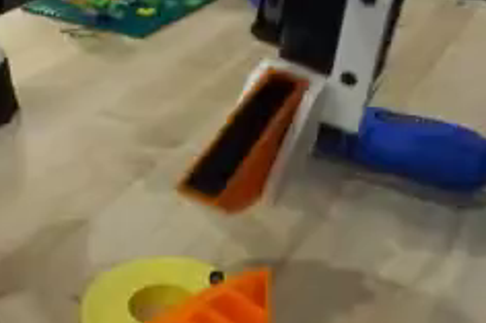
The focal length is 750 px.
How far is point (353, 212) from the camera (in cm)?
52.6
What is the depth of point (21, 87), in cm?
66.9
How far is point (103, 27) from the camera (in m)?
0.79
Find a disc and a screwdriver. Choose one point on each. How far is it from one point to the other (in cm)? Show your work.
Disc: at (149, 295), depth ≈ 42.8 cm
Screwdriver: at (431, 149), depth ≈ 53.4 cm
Gap across the image ≈ 20.9 cm
Depth gap = 53.4 - 42.8 = 10.6 cm
Total distance = sqrt(gap across the image^2 + depth gap^2) = sqrt(20.9^2 + 10.6^2) = 23.4 cm
